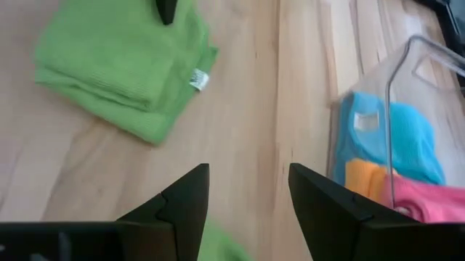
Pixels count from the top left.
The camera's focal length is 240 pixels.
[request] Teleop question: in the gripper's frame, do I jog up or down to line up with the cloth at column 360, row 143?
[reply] The gripper should go down.
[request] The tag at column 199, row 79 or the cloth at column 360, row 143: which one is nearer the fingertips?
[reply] It's the tag that's closer.
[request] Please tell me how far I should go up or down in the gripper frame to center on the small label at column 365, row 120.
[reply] Go 2.8cm down.
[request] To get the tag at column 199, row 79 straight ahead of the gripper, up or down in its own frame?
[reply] It's up.
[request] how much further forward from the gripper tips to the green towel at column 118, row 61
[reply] 9.3cm ahead.
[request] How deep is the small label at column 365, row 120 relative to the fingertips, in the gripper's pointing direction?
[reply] Approximately 16.6cm.
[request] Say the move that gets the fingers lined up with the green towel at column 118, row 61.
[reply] Just 9.6cm left and 4.4cm up.
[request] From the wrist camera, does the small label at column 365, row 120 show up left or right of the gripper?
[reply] Right, I think.
